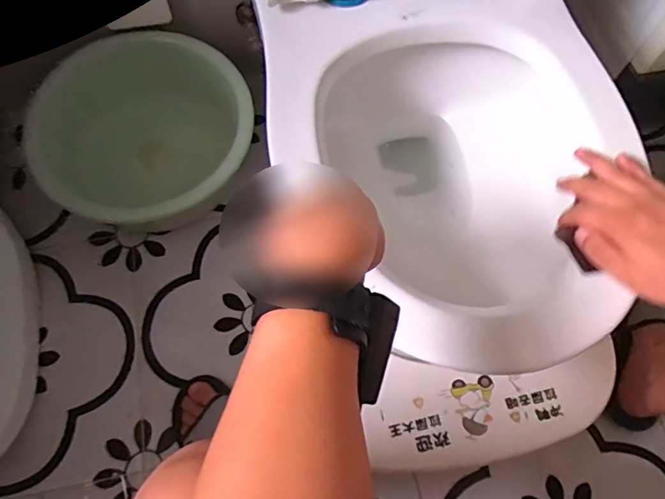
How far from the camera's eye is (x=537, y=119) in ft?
2.022

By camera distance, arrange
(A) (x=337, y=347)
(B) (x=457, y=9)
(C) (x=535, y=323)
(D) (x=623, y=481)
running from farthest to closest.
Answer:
1. (D) (x=623, y=481)
2. (B) (x=457, y=9)
3. (C) (x=535, y=323)
4. (A) (x=337, y=347)

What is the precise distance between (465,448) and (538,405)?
11.2 cm

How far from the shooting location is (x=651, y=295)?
43.4cm

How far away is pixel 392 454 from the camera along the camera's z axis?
614 millimetres

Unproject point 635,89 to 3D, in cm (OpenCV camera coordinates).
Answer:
(59.0, -31.1, 97.2)

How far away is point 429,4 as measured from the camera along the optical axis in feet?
1.899

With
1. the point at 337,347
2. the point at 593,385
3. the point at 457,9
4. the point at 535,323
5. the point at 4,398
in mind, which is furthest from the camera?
the point at 4,398

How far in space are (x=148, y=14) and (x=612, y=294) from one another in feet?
2.669

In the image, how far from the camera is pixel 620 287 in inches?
17.73

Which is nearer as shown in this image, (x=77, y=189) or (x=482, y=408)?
(x=482, y=408)

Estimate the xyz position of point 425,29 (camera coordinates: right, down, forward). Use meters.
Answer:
(0.109, -0.256, 0.581)

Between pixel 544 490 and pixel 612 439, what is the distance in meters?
0.139

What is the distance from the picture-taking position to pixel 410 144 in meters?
0.722

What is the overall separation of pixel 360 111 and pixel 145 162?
0.415m

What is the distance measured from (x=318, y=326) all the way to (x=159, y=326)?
64.8cm

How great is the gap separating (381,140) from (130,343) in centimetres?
52.5

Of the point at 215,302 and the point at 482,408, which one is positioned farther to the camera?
the point at 215,302

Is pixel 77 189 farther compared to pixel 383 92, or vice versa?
pixel 77 189

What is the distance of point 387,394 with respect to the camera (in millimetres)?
637

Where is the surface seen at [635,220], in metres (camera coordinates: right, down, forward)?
(0.271, -0.026, 0.446)

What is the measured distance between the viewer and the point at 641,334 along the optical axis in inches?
30.65

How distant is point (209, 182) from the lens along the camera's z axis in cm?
80.1
